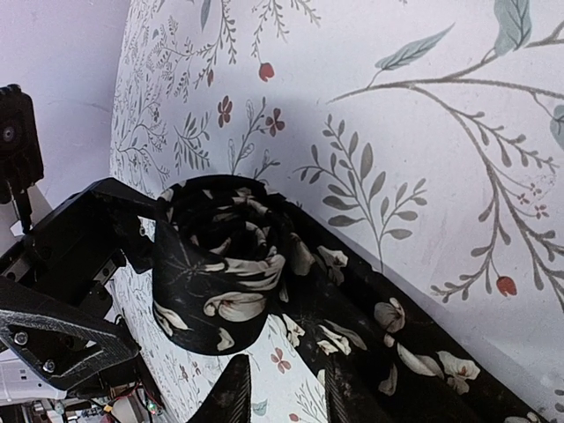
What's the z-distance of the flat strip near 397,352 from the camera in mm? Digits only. 81
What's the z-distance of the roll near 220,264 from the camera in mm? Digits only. 88
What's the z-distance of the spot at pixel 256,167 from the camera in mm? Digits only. 141
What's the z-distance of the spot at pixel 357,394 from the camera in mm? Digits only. 65
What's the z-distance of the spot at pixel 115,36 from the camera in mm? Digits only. 429
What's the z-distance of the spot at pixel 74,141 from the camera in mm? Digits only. 458
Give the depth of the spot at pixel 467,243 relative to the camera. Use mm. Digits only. 72
